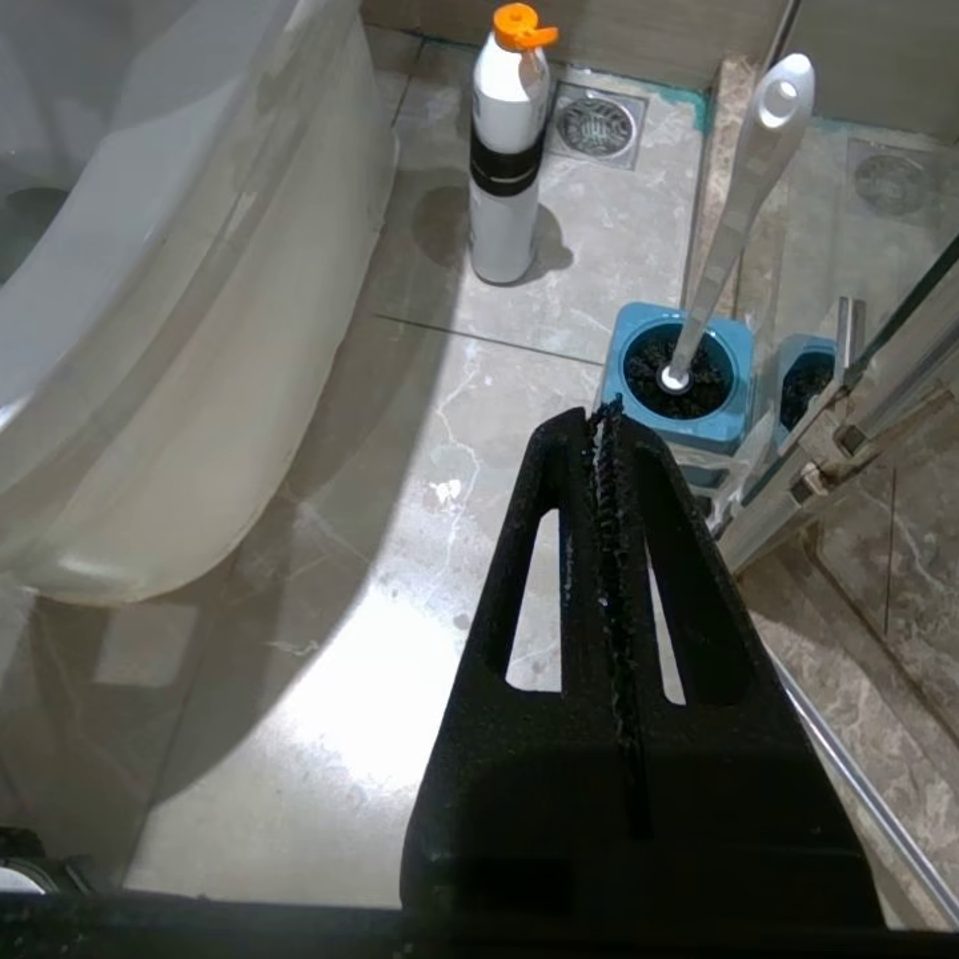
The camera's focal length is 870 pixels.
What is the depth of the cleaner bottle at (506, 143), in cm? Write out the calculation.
Real size ≈ 5.6 cm
Edge pixels: (469, 141), (543, 146)
Size in pixels = √((543 - 469)² + (146 - 141)²) = 74 px
Depth = focal length · real size / size in pixels = 870 · 5.6 / 74 = 65.8 cm
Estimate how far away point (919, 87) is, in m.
0.805
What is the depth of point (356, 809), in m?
0.611
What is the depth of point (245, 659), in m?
0.653
